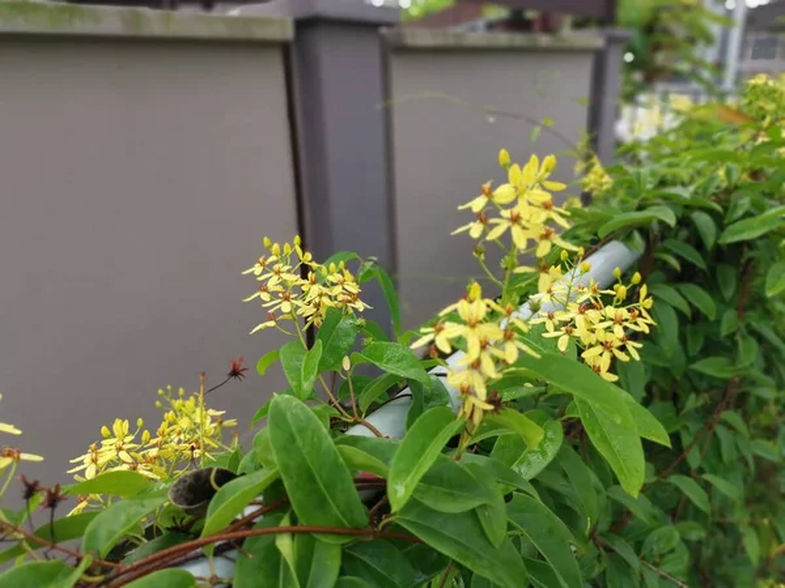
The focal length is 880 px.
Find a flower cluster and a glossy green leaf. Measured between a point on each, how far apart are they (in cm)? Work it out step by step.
Flower cluster: pixel (157, 446), depth ≈ 70.5 cm
Glossy green leaf: pixel (313, 468), depth ≈ 57.2 cm
Gap across the image ≈ 13.7 cm
Depth gap = 70.5 - 57.2 = 13.3 cm
Distance = sqrt(gap across the image^2 + depth gap^2) = sqrt(13.7^2 + 13.3^2) = 19.1 cm
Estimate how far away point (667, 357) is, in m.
0.97
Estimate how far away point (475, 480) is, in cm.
58.5
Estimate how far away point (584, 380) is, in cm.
58.5
